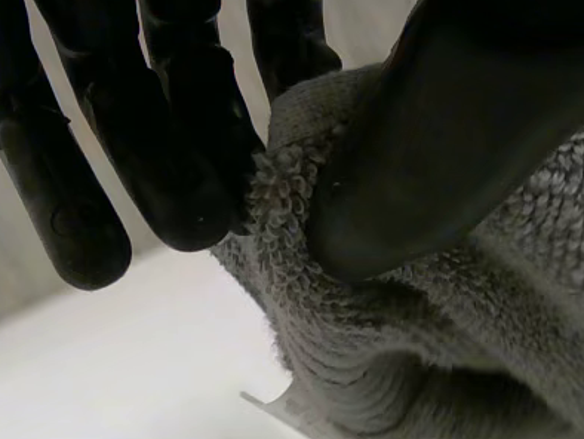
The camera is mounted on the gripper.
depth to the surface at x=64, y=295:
26.2 in
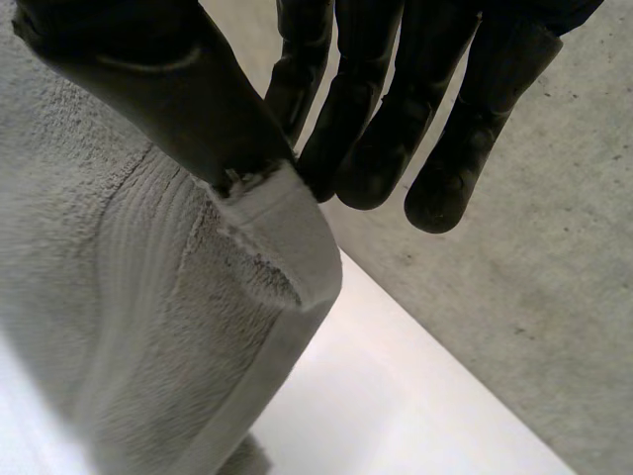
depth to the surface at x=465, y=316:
24.8 in
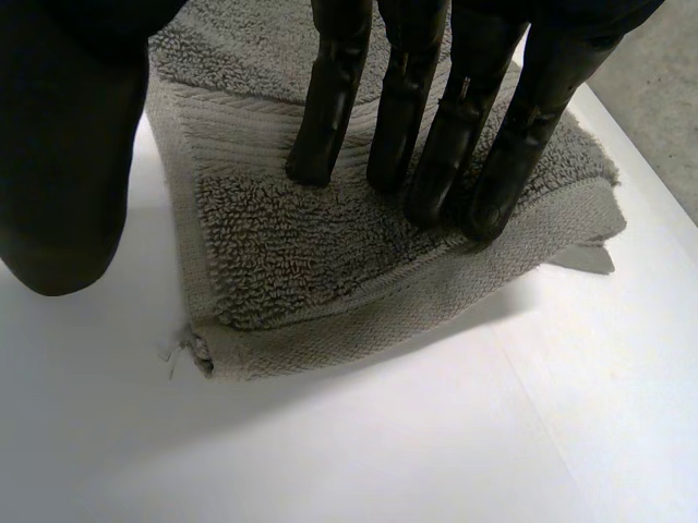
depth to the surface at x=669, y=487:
7.4 in
